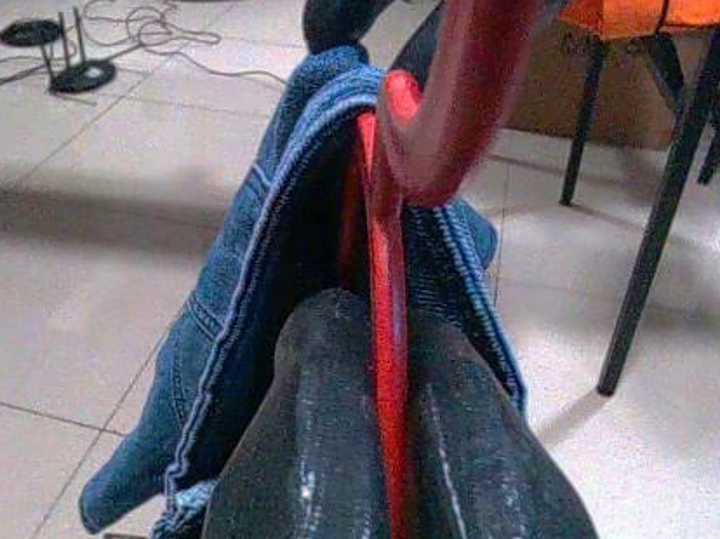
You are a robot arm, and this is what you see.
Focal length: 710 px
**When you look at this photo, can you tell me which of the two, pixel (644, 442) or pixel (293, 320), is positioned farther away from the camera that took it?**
Pixel (644, 442)

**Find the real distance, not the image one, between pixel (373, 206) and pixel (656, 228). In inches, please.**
38.8 inches

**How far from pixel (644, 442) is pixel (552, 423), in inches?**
5.2 inches

